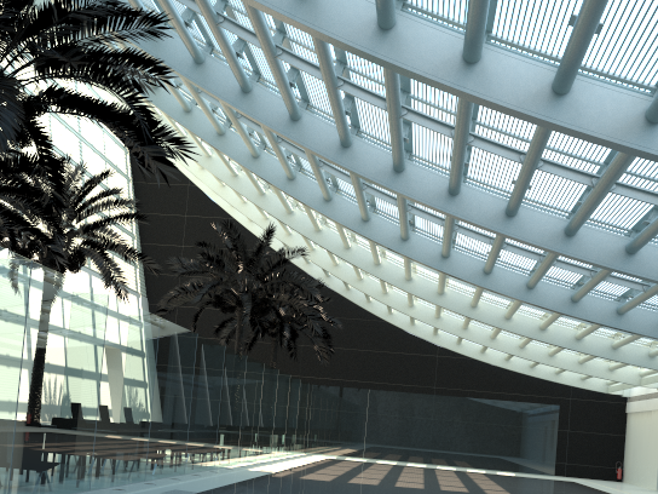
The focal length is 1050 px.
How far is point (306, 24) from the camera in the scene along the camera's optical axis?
11429mm

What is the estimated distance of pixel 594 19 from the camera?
9.14m

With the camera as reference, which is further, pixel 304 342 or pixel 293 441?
pixel 304 342

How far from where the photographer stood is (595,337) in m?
28.5

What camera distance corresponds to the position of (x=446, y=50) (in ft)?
36.9

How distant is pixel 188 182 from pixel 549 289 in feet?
77.0

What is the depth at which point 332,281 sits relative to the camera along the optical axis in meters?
41.7

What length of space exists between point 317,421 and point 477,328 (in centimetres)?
839

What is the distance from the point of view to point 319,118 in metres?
17.6

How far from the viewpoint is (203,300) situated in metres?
42.6

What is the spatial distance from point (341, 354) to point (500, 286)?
19364 millimetres

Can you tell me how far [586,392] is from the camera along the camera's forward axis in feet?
133

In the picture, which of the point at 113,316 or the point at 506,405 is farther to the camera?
the point at 506,405

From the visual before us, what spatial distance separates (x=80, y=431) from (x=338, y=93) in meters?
5.77

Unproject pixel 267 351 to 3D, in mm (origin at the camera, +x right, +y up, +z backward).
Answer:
(-2448, -4198, -42001)

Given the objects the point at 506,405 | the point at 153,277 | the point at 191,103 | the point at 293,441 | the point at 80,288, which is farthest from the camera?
the point at 153,277

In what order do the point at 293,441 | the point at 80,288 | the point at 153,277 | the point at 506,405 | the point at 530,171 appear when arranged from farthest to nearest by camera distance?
the point at 153,277 > the point at 506,405 > the point at 293,441 > the point at 530,171 > the point at 80,288

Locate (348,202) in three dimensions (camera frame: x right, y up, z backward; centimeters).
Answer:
(42, 94, -2352)

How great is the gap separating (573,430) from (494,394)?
10.7 ft

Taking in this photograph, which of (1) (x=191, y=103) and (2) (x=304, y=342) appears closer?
(1) (x=191, y=103)

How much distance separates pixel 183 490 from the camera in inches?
617

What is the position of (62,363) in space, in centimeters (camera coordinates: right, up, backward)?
(-318, -139, -1235)

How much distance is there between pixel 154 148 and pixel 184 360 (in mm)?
7541
